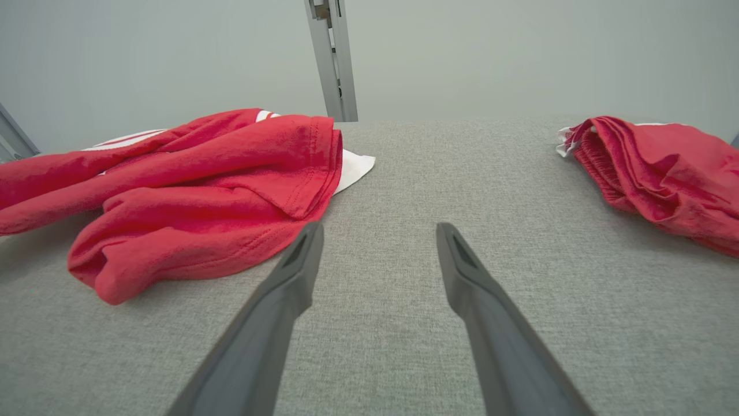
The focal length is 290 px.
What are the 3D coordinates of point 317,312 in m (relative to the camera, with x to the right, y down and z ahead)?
(-0.032, 0.063, 0.171)

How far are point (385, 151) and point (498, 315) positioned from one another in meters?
0.26

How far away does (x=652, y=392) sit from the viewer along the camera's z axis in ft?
0.42

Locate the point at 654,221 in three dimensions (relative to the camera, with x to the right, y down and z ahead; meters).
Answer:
(0.176, 0.008, 0.171)

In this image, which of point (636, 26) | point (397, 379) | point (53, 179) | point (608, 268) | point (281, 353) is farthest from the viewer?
point (636, 26)

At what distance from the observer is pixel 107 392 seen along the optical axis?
5.86 inches

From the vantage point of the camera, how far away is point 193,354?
0.524ft

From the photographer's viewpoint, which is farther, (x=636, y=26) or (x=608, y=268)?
(x=636, y=26)

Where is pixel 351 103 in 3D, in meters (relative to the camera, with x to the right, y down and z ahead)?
(-0.045, -0.250, 0.682)

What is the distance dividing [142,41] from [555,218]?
2.877 ft

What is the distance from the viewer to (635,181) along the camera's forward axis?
191 mm

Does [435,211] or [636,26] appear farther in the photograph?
[636,26]

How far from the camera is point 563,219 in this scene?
8.29 inches

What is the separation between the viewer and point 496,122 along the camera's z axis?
0.36m

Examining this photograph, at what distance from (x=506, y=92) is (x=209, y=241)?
0.67m

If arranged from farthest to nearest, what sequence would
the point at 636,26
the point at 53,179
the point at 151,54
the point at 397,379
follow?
1. the point at 151,54
2. the point at 636,26
3. the point at 53,179
4. the point at 397,379

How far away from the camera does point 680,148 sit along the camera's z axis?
8.19 inches

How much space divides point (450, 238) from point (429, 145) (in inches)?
9.26

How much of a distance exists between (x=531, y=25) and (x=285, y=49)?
510mm

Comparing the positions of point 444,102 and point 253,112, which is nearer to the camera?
point 253,112

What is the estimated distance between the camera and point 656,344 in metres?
0.14

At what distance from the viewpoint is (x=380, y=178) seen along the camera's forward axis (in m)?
0.27

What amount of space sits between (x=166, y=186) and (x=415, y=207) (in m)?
0.20
